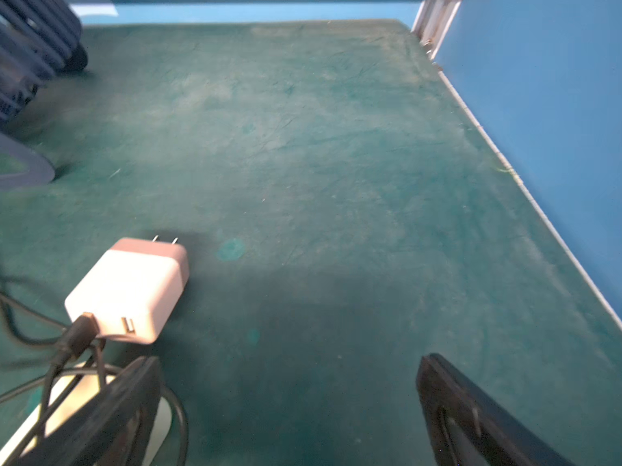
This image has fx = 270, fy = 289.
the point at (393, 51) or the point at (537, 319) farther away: The point at (393, 51)
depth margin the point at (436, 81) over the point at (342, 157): 3.4 inches
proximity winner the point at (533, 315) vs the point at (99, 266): The point at (99, 266)
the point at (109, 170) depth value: 7.9 inches
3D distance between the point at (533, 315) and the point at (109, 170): 12.6 inches
